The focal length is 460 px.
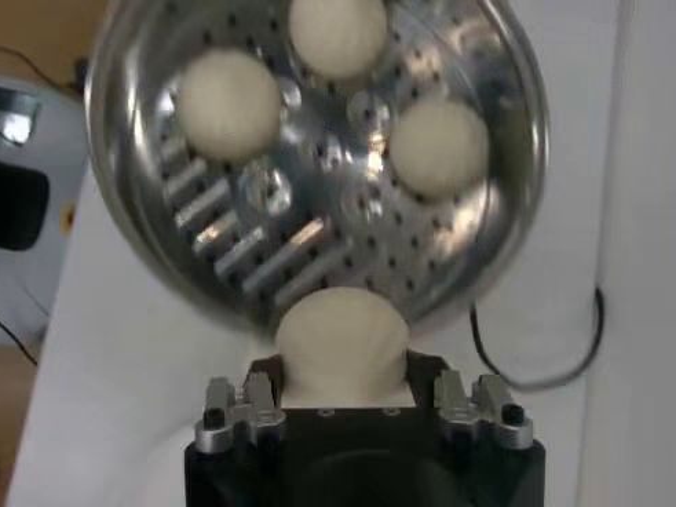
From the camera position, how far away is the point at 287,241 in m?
0.345

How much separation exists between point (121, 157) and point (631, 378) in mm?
570

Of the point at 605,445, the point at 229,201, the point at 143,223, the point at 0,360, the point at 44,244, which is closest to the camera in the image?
the point at 143,223

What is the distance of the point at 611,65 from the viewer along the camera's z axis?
22.84 inches

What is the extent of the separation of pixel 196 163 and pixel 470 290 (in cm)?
21.8

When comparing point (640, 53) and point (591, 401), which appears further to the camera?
point (640, 53)

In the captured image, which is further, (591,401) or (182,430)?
(591,401)

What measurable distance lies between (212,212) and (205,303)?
8.9 centimetres

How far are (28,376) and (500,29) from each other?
1.238 meters

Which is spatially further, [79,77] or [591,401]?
[79,77]

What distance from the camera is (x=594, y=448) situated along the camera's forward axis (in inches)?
19.89

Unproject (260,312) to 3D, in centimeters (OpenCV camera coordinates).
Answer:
(-5.6, 4.2, 32.7)

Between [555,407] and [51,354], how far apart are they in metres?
0.542

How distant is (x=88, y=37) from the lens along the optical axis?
121.1 centimetres

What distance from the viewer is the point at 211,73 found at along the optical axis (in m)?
0.307

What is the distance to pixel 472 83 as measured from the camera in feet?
1.139

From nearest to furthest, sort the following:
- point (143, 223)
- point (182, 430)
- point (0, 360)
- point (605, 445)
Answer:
point (143, 223), point (182, 430), point (605, 445), point (0, 360)

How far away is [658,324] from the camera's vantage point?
53.8 centimetres

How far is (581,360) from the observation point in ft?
1.713

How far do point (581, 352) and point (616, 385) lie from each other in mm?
53

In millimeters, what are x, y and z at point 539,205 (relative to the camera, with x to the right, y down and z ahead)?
(132, -31, 301)

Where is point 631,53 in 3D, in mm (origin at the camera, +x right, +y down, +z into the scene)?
(366, -250, 575)

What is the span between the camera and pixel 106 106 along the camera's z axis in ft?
0.916
